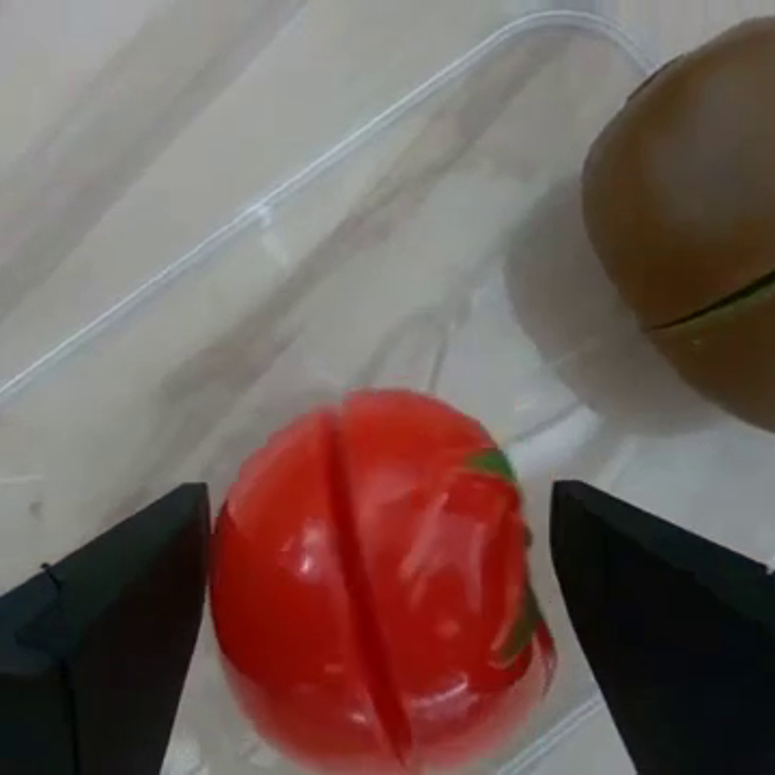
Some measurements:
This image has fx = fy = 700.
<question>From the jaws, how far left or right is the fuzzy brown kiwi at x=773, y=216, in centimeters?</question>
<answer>For the fuzzy brown kiwi at x=773, y=216: 5.4 cm to the right.</answer>
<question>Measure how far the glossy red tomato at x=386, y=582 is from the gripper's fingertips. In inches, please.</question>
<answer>1.0 in.</answer>
